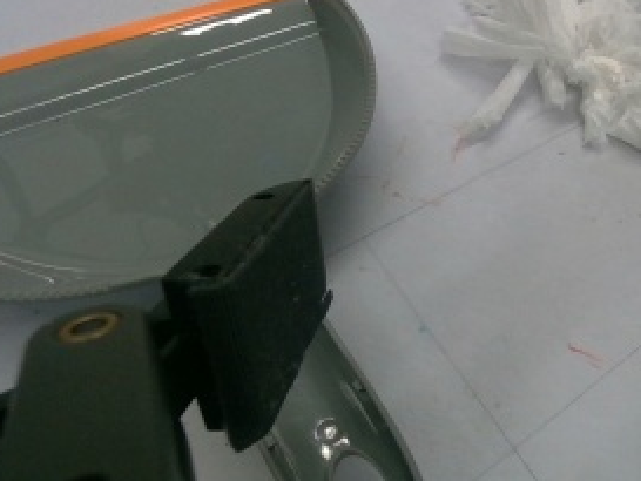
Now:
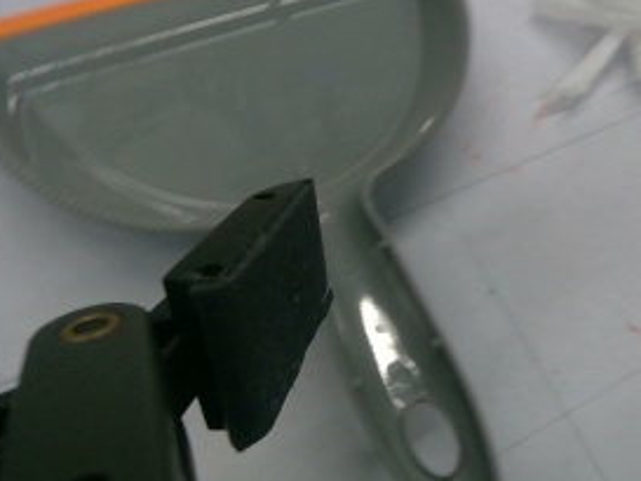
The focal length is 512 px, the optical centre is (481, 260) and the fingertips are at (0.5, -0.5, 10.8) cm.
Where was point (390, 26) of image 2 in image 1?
[300, 73]
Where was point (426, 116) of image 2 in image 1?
[339, 150]
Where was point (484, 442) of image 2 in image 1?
out of view
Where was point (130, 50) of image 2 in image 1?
[34, 111]
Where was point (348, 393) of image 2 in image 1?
[265, 455]
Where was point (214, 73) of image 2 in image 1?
[125, 130]
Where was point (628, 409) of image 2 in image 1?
[578, 435]
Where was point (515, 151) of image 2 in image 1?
[436, 184]
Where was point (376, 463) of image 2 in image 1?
out of view
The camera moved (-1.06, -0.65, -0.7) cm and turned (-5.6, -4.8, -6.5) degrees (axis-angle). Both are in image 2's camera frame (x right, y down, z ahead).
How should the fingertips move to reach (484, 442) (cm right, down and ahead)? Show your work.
Same point in image 1: out of view, so can't triangulate
Depth ≈ 16.3 cm
Right of the camera = (x − centre x) × depth ÷ focal length = (484 − 481) × 16.3 ÷ 512 = 0.1 cm
Down from the camera = (y − centre y) × depth ÷ focal length = (442 − 260) × 16.3 ÷ 512 = 5.8 cm
Offset = (right, down, depth) − fingertips = (0.1, 5.8, 16.3) − (0.5, -0.5, 10.8) = (-0.4, 6.3, 5.5) cm
Is that point where the fingertips would close? no
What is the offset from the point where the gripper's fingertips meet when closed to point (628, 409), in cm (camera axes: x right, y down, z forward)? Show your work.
Same point in image 1: (578, 435)
Lens distortion: small
Corrected for the turn = (578, 435) rotated by (5.6, 4.8, 6.5) degrees = (602, 395)
Shift in x = 602 − 628 = -26 px
Pixels from centre = 602 − 481 = 121 px
Depth = (focal length × move right − pixels from centre × move ahead) ÷ shift = (512 × (-1.06) − 121 × (-0.7)) ÷ (-26) = (-542.72 − (-84.7)) ÷ (-26) = -458.02 ÷ (-26) = 17.6 cm
Right of the camera = (x − centre x) × depth ÷ focal length = (628 − 481) × 17.6 ÷ 512 = 5.1 cm
Down from the camera = (y − centre y) × depth ÷ focal length = (409 − 260) × 17.6 ÷ 512 = 5.1 cm
Offset = (right, down, depth) − fingertips = (5.1, 5.1, 17.6) − (0.5, -0.5, 10.8) = (4.6, 5.6, 6.8) cm
Is that point where the fingertips would close? no
